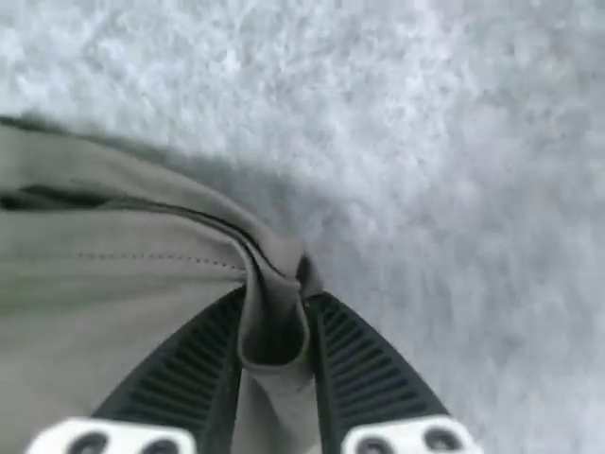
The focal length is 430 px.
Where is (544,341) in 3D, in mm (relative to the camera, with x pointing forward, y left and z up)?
(163, -88, -43)

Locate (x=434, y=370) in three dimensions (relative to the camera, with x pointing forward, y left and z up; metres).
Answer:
(0.163, -0.047, -0.054)

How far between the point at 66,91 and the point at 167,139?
0.105 ft

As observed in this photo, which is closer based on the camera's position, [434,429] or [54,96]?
[434,429]

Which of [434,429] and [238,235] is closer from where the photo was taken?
[434,429]

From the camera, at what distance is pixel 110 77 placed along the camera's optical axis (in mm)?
128

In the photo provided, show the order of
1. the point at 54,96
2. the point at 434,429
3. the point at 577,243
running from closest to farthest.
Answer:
the point at 434,429 → the point at 54,96 → the point at 577,243

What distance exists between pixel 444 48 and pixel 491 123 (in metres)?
0.028

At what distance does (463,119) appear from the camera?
135mm

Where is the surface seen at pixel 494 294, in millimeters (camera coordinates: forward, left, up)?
(155, -66, -24)

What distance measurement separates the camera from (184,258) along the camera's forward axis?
0.447ft

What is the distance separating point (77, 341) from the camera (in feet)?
0.458

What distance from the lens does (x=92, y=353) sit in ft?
0.463

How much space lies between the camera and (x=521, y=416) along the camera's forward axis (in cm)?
16.8

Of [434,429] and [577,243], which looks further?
[577,243]

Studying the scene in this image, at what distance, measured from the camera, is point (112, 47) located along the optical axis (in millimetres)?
125

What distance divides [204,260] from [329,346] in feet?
0.175

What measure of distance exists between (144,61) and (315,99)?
0.170 ft

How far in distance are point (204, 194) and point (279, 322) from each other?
46 mm

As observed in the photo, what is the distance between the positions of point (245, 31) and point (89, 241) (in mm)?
80

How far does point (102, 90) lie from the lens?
0.129 metres

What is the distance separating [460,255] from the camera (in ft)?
0.489

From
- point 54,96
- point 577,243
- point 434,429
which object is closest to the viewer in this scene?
point 434,429
